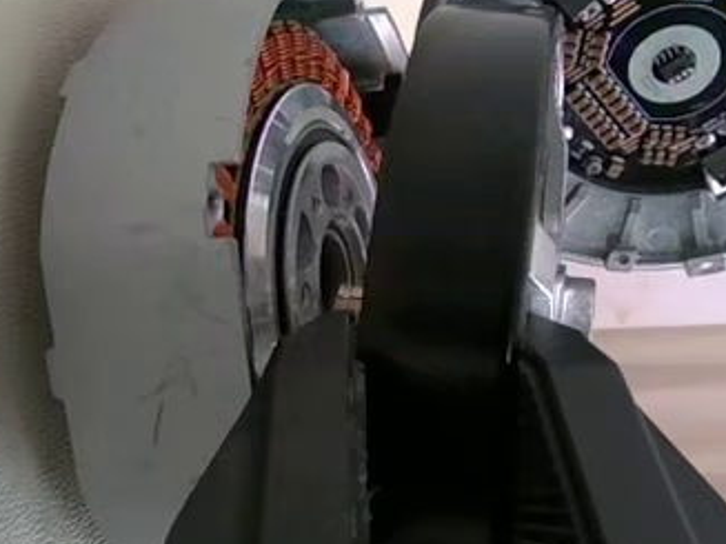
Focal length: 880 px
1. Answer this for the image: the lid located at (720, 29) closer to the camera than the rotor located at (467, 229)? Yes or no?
no
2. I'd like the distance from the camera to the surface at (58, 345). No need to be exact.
~10 centimetres
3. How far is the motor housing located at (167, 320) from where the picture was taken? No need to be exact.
~9 centimetres
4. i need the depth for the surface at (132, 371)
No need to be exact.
~9 centimetres
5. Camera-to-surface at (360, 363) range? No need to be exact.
~8 centimetres
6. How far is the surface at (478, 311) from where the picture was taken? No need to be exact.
~8 centimetres
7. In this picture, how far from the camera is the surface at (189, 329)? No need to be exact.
~9 centimetres
